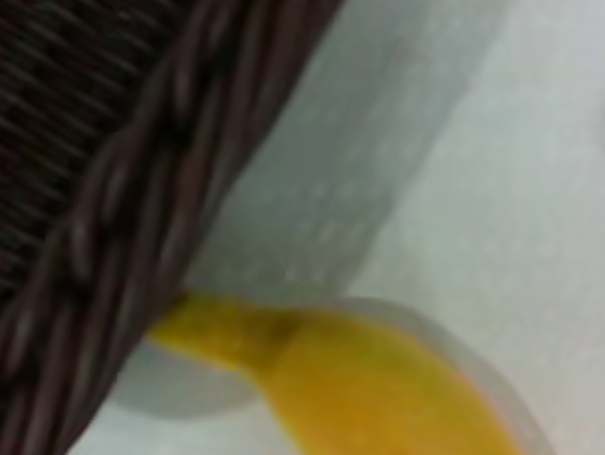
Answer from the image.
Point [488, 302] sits 0.21 m from the camera.
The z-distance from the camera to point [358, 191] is 0.21 m.
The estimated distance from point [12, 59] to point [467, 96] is 0.11 m.
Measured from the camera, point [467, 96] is 0.21 m away.
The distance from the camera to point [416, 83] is 0.21 m.
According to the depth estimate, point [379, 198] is 0.21 m from the camera.
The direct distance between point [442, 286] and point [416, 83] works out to 0.05 m.
